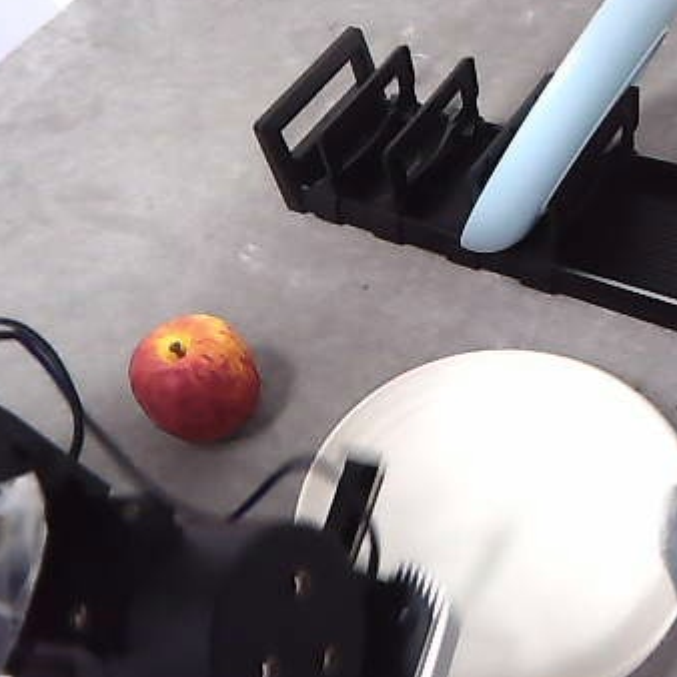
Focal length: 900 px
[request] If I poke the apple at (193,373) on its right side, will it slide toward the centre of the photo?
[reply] no
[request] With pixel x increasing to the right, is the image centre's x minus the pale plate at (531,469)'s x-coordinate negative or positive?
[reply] negative
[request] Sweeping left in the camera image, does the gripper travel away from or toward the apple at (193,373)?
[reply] toward
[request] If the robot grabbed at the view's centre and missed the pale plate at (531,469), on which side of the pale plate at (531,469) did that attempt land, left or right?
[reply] left
